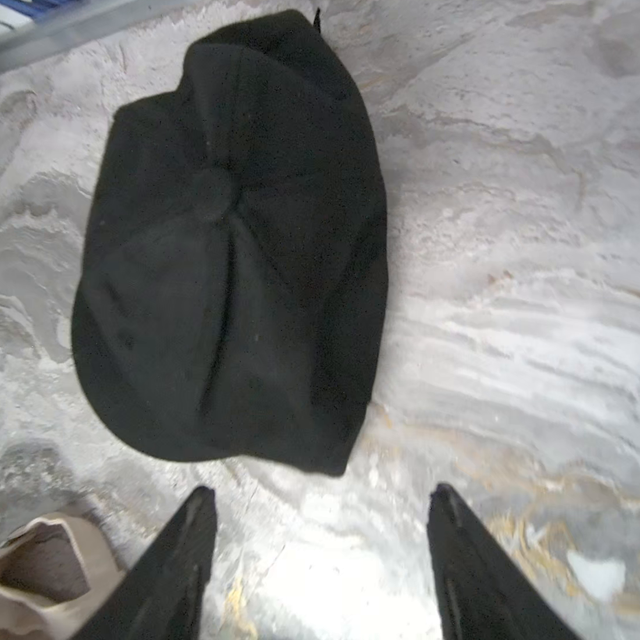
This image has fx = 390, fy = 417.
How far left or right of the fingertips is the black cap at x=235, y=283?
A. left: 34 millimeters
B. right: 34 millimeters
A. left: 34 millimeters
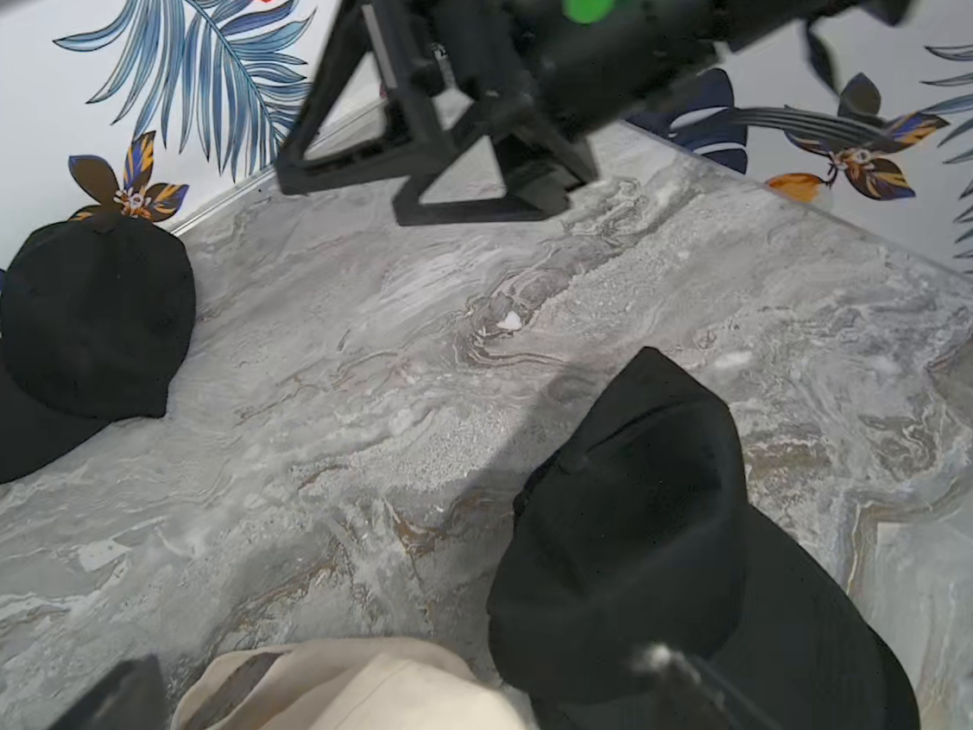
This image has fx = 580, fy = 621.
How far left or right of the fingertips is the cap at x=82, y=360?
A. left: 250 millimeters
B. right: 250 millimeters
A. left: 250 millimeters
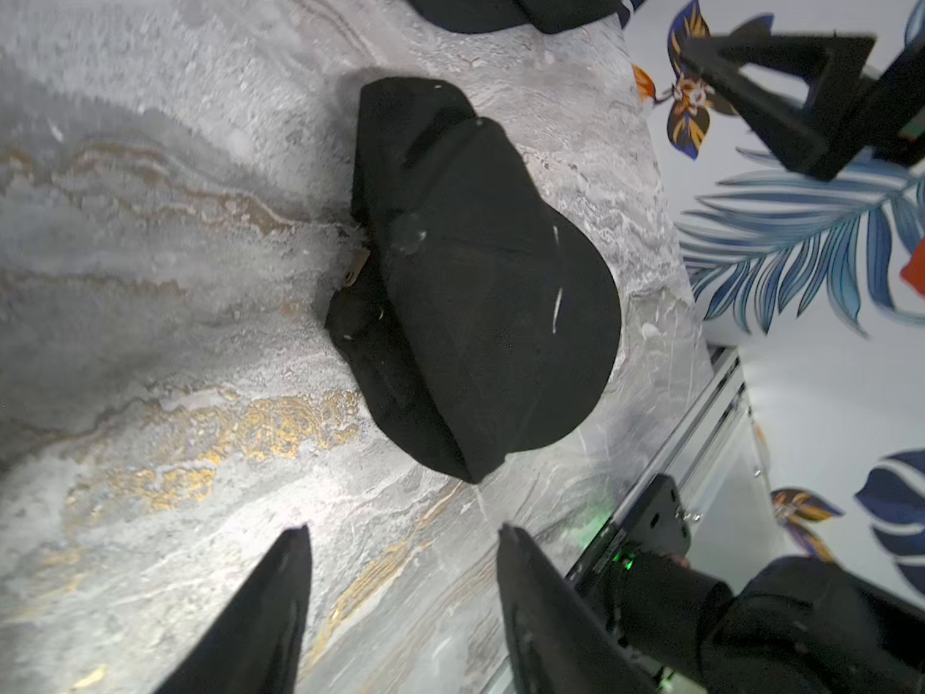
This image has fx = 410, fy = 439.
How far left or right of the fingertips is the top black cap at x=466, y=1?
A. right: 39 millimeters
B. left: 39 millimeters
A. right: 39 millimeters
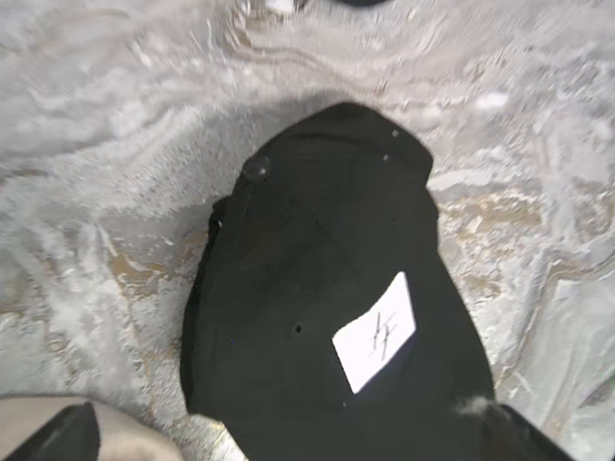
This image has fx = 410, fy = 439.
How far left or right of the fingertips is the top black cap at x=333, y=357?
A. left: 20 millimeters
B. right: 20 millimeters
B. right: 20 millimeters
